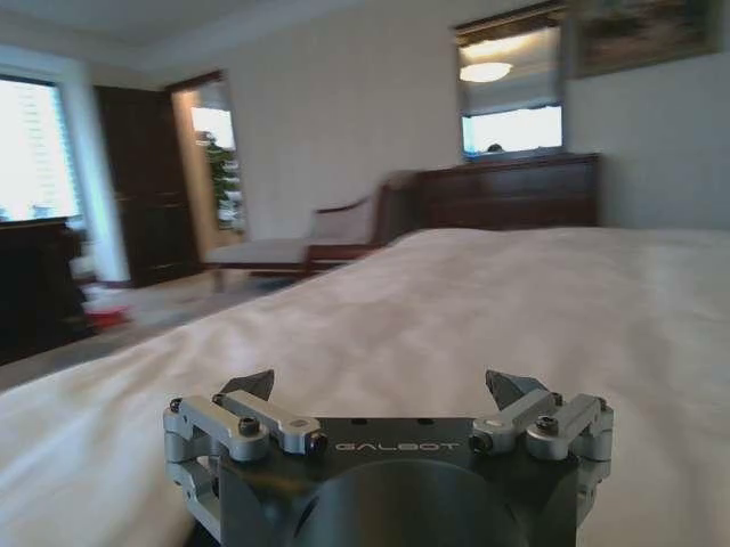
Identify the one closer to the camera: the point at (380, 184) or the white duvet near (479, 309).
the white duvet near (479, 309)
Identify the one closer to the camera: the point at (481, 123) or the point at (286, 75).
the point at (481, 123)
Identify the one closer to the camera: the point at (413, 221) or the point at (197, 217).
the point at (413, 221)
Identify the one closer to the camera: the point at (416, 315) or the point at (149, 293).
the point at (416, 315)
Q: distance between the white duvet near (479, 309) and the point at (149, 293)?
420 cm
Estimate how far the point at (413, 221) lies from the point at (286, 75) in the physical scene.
181 cm
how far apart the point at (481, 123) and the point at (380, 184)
94 cm
